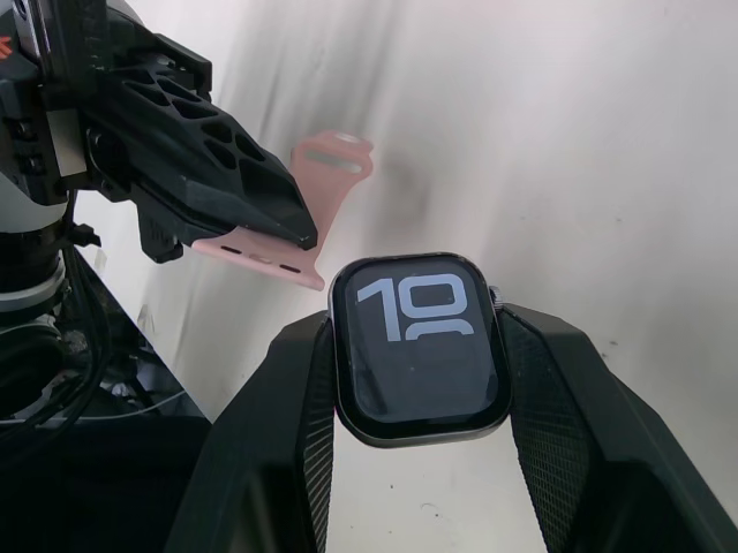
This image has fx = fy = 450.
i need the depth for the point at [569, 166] 5.7 in.
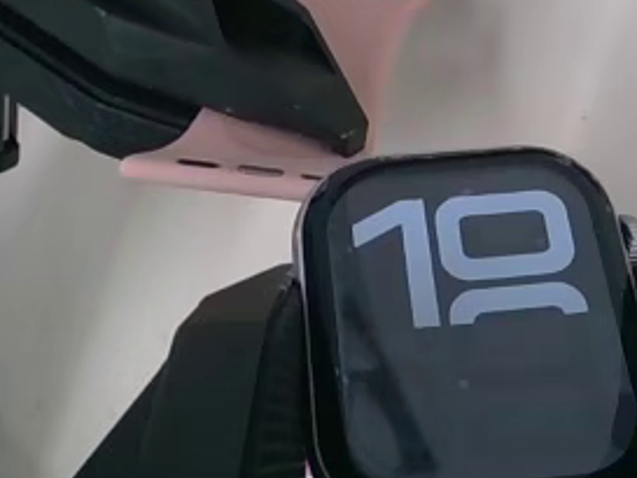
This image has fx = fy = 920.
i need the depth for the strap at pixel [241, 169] 5.3 in.
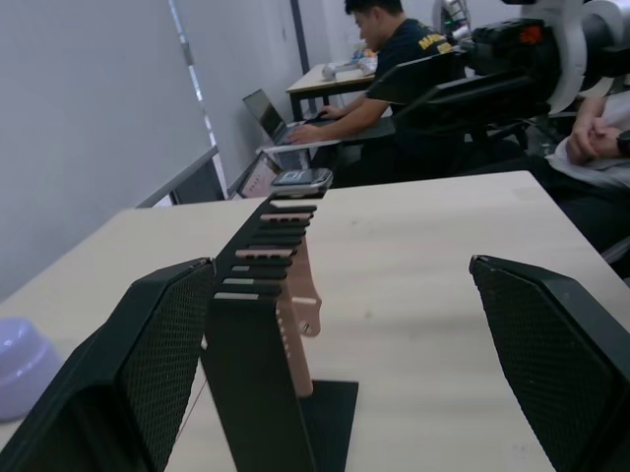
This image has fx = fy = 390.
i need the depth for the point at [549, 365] 2.9 in.
